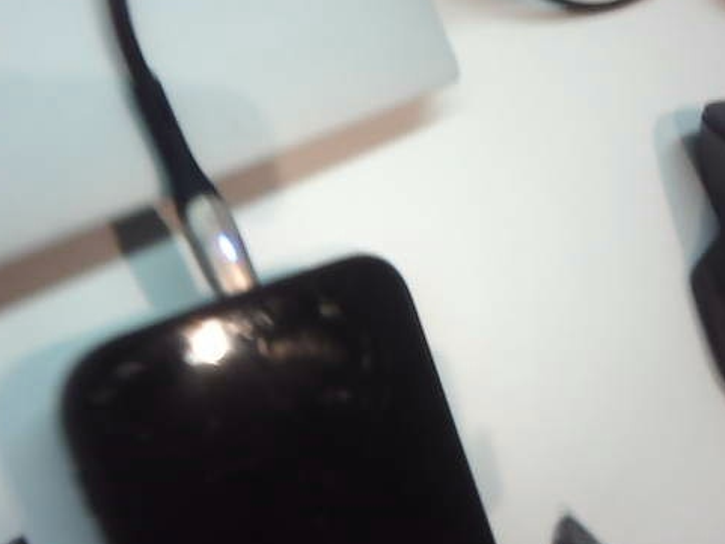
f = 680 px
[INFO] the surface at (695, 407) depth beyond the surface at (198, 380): 11.3 centimeters
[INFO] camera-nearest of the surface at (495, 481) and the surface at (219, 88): the surface at (219, 88)
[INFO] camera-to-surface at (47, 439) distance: 12.9 centimeters
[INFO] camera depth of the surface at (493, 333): 19.6 centimeters
